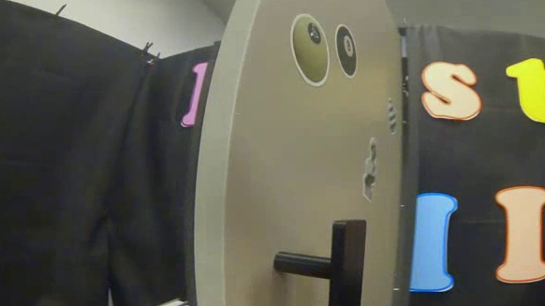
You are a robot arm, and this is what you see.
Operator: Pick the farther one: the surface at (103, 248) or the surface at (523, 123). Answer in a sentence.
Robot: As for the surface at (103, 248) and the surface at (523, 123), the farther away is the surface at (103, 248).
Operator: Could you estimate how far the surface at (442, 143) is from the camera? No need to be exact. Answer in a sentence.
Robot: The camera is separated from the surface at (442, 143) by 63 cm.
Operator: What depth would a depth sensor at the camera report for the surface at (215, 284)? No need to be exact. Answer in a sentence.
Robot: The camera depth at the surface at (215, 284) is 10 cm.
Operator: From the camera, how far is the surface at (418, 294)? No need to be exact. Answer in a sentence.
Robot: Looking through the camera, the surface at (418, 294) is about 57 cm away.
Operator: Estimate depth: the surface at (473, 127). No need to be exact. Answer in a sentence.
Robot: The depth of the surface at (473, 127) is 61 cm.
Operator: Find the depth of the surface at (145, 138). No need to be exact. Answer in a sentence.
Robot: The distance from the camera to the surface at (145, 138) comes out to 99 cm.
